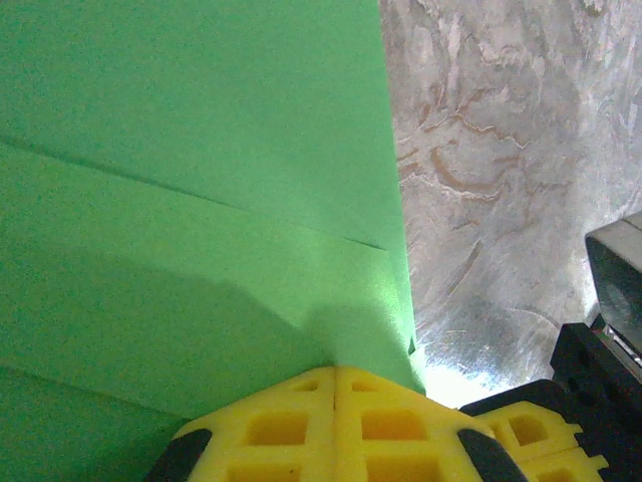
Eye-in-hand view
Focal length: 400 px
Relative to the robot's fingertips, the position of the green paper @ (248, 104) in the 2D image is higher.
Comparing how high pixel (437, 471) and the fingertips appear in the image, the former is lower.
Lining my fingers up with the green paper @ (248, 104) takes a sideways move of 1.3 cm left.
